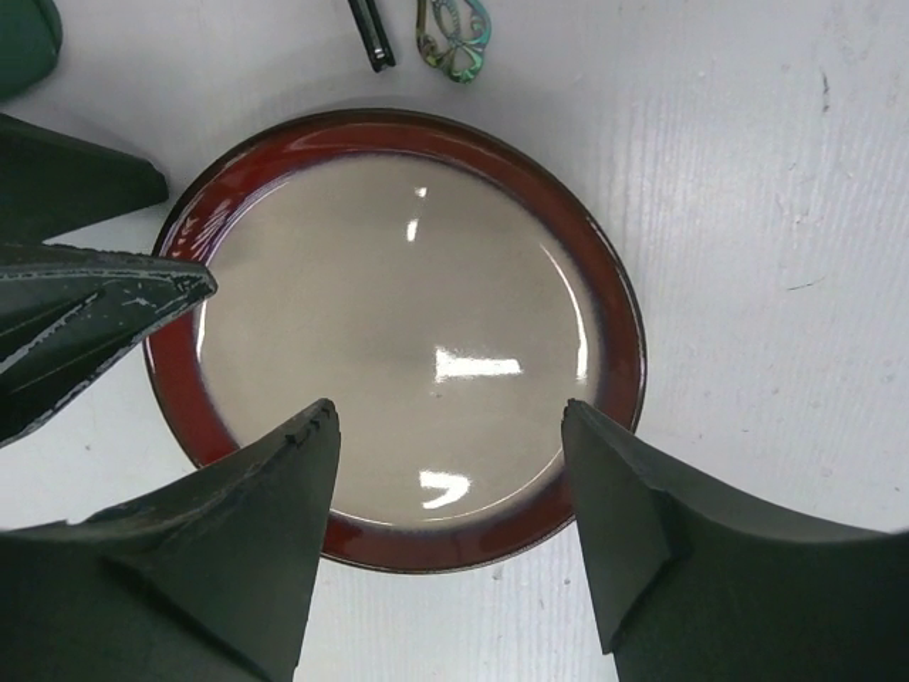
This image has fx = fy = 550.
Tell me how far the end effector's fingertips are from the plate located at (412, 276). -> 0.091 m
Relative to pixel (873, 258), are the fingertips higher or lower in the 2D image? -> lower
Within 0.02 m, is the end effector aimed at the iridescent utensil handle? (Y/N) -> N
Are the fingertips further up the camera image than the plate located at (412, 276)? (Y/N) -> N
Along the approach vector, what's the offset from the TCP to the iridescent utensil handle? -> 0.118 m
